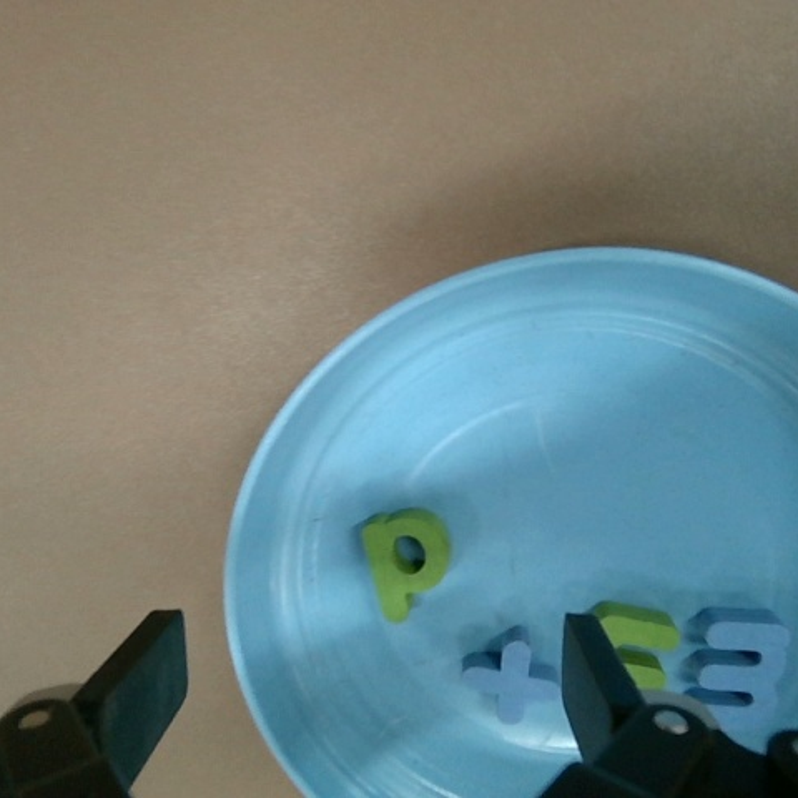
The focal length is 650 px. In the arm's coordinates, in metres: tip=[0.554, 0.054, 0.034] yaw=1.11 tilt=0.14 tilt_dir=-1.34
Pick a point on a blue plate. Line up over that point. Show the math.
Blue plate: at (639, 428)
Going straight down, the gripper lands at: (389, 598)
Gap right in the image ≈ 0.071 m
Gap up in the image ≈ 0.050 m
Image right, in the arm's axes = (cos(yaw), sin(yaw)) = (cos(1.11), sin(1.11)) = (0.445, 0.896)
Image up, in the arm's axes = (-sin(yaw), cos(yaw)) = (-0.896, 0.445)
Move = gap right × image right + gap up × image up = 0.071 × (0.445, 0.896) + 0.050 × (-0.896, 0.445) = (-0.013, 0.086) m
Goal = tip + move = (0.554, 0.054) + (-0.013, 0.086) = (0.541, 0.140) m
Distance to move = √((-0.013)² + 0.086²) = 0.087 m
Lined up already (within 0.02 m)? 0.087 ≥ 0.02, so no
